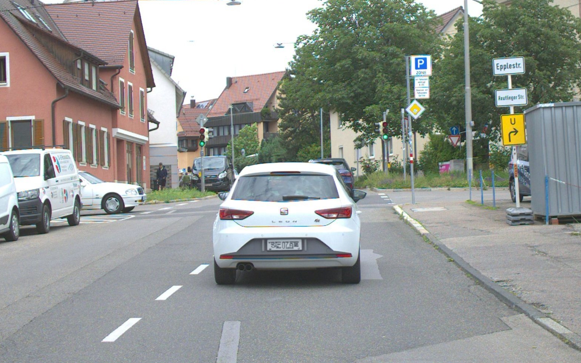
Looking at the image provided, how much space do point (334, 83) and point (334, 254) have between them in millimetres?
53384

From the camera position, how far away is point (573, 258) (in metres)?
17.4

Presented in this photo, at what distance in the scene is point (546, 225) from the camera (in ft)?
78.0

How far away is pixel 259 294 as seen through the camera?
14402 millimetres

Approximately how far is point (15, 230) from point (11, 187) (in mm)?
868

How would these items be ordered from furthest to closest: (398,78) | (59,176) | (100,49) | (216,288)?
(398,78), (100,49), (59,176), (216,288)

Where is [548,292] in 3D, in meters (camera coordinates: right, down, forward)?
(2.78, 1.19, 13.79)

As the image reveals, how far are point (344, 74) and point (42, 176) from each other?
3716 cm

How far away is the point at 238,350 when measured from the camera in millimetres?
10180

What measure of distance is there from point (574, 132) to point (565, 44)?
3064 centimetres

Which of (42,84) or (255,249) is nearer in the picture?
(255,249)

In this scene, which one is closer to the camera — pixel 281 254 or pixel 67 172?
pixel 281 254

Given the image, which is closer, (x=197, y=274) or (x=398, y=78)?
(x=197, y=274)

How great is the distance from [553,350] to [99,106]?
4449cm

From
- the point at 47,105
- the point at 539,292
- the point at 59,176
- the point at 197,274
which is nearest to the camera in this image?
the point at 539,292

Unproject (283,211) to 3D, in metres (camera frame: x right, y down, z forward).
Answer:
(-0.08, 0.32, 14.06)

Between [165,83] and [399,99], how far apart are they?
19.4m

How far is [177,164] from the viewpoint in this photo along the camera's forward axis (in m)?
74.1

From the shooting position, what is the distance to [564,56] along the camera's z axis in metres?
53.6

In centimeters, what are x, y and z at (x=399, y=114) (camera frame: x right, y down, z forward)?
(517, -315, 6041)

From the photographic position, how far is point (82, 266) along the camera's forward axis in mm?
19010

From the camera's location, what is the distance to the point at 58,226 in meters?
28.9

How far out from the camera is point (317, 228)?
1407 cm
